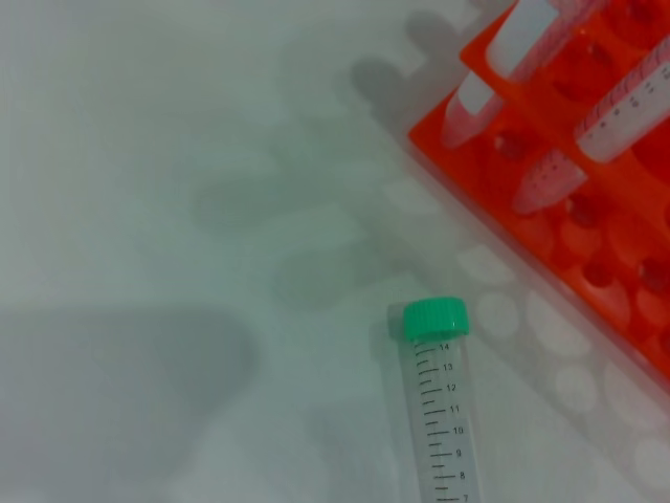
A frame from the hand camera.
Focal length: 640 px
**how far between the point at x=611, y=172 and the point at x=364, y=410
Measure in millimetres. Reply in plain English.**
The Euclidean distance from the point at x=611, y=172 to the point at x=364, y=410 measures 102 millimetres.

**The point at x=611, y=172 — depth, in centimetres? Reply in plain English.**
Relative to the camera, the point at x=611, y=172 sits at a depth of 18.8 centimetres.

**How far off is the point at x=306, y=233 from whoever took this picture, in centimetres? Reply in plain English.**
The point at x=306, y=233 sits 21.3 centimetres from the camera.

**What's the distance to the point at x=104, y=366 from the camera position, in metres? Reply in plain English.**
From the lens, the point at x=104, y=366 is about 0.181 metres away.

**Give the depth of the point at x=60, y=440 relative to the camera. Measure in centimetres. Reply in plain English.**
The camera sees the point at x=60, y=440 at a depth of 17.2 centimetres.

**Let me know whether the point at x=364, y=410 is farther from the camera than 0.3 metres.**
no

